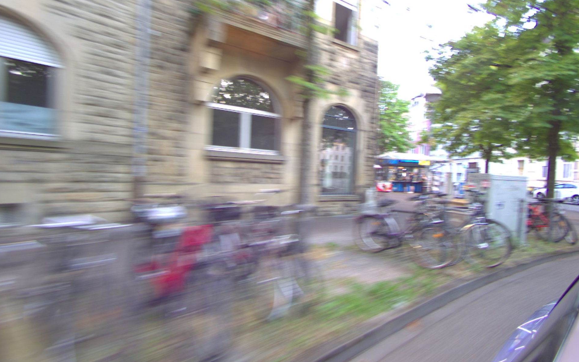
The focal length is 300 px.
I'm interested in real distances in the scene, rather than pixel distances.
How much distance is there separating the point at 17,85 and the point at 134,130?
7470 millimetres

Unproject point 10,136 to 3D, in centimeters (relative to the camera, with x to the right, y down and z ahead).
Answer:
(-458, -71, 487)

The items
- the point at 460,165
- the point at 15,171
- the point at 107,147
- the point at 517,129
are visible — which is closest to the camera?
the point at 15,171

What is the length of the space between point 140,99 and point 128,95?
0.81ft

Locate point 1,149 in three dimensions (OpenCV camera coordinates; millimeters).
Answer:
(-4742, -496, 4885)

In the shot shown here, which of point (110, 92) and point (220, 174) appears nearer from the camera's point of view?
point (110, 92)

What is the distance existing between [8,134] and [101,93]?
5.32ft

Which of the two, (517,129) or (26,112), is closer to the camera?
(26,112)

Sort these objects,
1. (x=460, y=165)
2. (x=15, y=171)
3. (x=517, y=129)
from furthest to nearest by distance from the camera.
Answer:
1. (x=460, y=165)
2. (x=517, y=129)
3. (x=15, y=171)

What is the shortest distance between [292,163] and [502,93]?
634 cm

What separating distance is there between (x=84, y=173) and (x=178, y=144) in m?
1.94

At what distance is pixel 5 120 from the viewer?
512cm

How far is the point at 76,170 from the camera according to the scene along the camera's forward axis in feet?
18.3

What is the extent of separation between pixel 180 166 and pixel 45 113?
261cm

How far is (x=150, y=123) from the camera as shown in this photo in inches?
258

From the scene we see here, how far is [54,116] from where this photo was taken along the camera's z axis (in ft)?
18.2

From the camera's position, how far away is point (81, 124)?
18.6 ft

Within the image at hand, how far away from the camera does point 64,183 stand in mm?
5484

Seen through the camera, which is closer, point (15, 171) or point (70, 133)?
point (15, 171)

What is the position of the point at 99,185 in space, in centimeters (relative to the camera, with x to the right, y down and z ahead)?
(-372, 8, 585)

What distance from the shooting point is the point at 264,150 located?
8.51 meters

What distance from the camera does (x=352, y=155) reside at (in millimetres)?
10464

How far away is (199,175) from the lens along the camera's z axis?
7220mm
